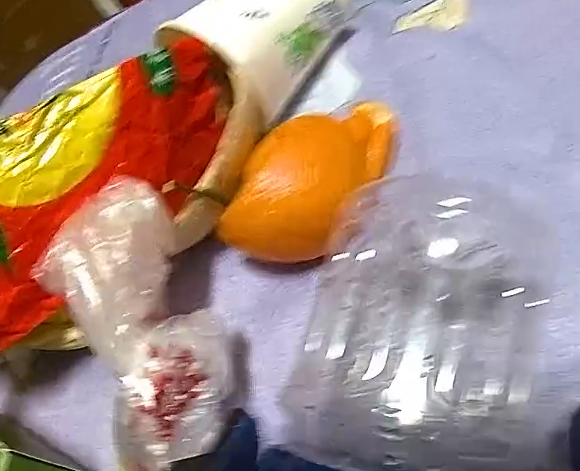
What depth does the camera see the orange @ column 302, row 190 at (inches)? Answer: Somewhere near 6.6 inches.
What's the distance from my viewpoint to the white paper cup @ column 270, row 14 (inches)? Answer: That's 8.0 inches.
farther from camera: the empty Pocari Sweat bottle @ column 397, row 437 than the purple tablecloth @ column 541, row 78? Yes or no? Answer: no
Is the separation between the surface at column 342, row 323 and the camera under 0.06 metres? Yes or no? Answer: no
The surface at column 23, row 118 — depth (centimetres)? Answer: 16.4 centimetres.
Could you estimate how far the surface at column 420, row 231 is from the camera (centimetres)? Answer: Its depth is about 11.0 centimetres.
